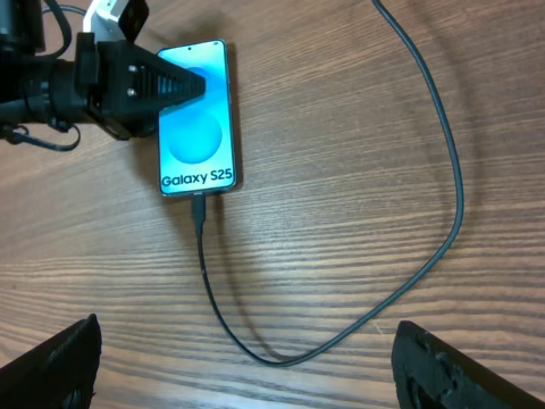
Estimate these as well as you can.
> Give the horizontal offset in the image from the fingertips to the phone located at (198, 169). [millimetres]
Should be 44 millimetres to the left.
> Quick check: fingertips to the phone, along the approach axis, how far in millimetres?
That'd be 240 millimetres.
